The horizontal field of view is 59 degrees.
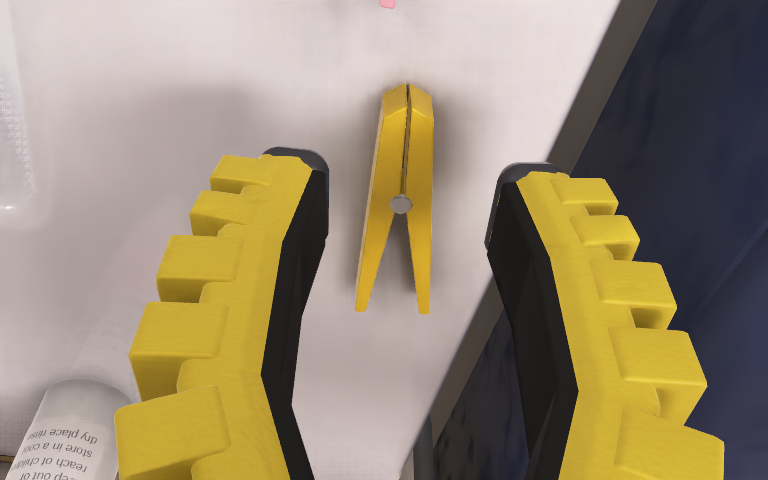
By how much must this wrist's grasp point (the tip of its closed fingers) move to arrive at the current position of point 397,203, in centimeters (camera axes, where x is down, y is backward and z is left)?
(-1.1, -4.2, 0.2)

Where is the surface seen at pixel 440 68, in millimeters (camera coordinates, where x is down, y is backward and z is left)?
(-39, -154, -13)

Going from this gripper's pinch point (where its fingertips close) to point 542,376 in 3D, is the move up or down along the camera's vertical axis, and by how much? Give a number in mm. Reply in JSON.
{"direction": "down", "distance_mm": 18}

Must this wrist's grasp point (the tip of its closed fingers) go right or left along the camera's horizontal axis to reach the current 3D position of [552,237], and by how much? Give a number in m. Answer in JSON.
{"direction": "right", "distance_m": 0.023}

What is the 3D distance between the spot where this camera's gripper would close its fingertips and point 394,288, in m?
0.079

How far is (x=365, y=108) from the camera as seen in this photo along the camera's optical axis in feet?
0.526

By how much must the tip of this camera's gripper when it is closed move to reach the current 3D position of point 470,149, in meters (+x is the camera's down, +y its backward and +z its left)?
(-0.024, -0.045, -0.016)

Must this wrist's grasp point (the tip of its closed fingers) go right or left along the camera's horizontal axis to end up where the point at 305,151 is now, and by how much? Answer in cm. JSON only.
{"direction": "left", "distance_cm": 1.9}

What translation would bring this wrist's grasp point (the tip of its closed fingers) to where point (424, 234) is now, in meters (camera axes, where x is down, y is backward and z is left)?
(-0.003, -0.049, -0.005)

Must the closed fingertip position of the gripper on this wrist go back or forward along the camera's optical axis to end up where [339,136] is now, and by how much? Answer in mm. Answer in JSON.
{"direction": "forward", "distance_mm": 43}

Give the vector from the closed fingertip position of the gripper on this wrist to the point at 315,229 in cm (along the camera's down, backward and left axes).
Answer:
(-0.4, 0.1, 1.7)

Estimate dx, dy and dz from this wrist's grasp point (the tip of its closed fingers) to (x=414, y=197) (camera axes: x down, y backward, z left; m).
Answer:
(-0.012, -0.041, -0.003)

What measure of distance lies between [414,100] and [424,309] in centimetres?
6.4

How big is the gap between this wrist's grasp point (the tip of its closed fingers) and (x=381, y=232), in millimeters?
49

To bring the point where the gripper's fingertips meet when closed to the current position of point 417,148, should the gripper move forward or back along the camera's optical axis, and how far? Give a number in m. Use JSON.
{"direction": "forward", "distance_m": 0.032}

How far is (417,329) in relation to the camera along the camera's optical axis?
0.695ft

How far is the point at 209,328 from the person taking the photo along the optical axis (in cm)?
9.1

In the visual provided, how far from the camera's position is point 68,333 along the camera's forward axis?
21.4 centimetres
